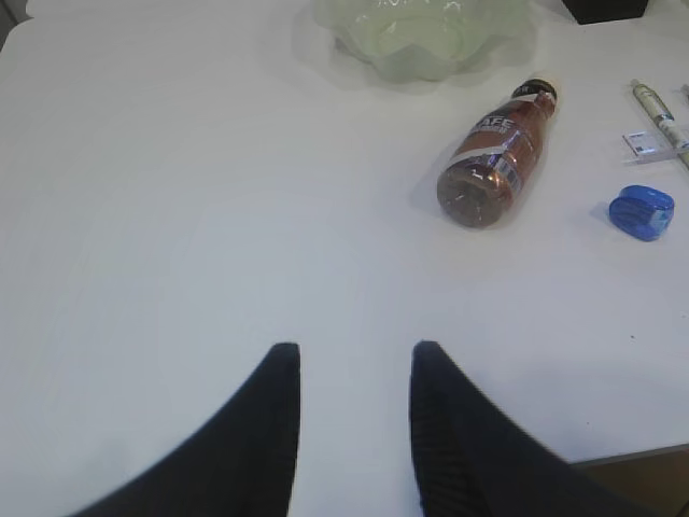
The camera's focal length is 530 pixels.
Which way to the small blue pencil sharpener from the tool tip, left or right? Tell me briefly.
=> Hmm, right.
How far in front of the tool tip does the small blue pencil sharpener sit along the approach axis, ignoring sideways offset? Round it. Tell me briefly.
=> About 0.27 metres, forward only.
